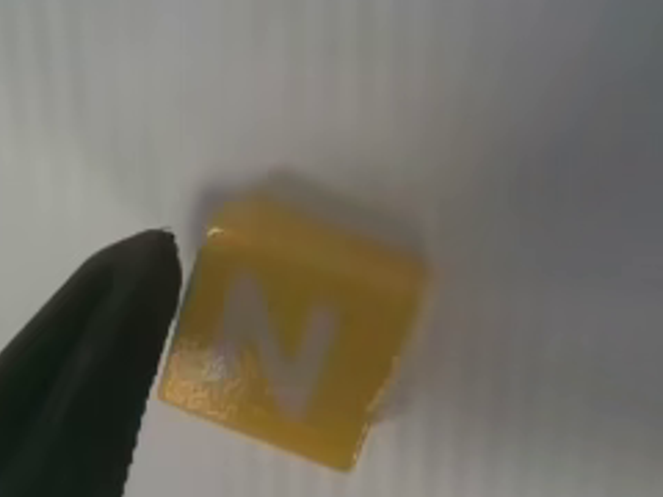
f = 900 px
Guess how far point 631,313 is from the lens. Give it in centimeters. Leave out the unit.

12.6

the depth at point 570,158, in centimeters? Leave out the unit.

12.2

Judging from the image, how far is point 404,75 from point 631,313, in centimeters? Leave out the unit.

4.7

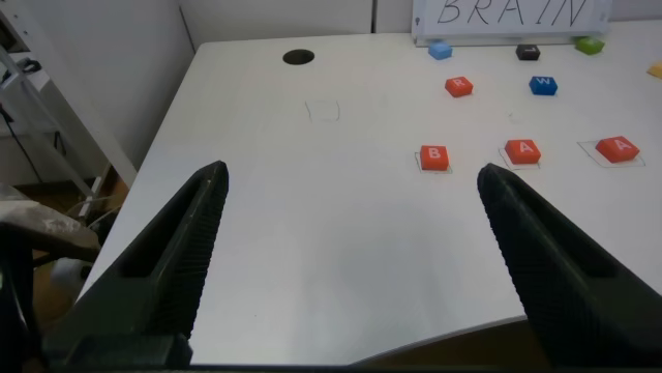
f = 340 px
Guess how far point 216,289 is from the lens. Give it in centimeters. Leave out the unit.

31.9

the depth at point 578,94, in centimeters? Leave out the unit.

50.8

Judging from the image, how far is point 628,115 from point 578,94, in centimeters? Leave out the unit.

6.9

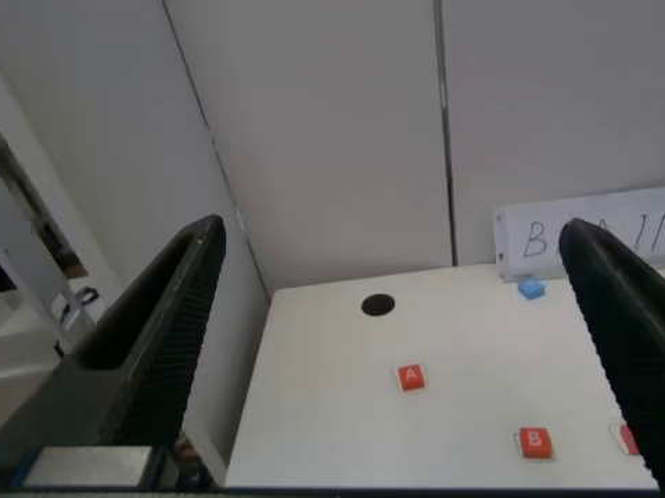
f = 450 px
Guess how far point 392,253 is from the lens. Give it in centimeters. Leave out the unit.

82.1

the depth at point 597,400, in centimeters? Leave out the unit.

54.2

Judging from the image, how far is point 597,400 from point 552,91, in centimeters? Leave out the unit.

43.7

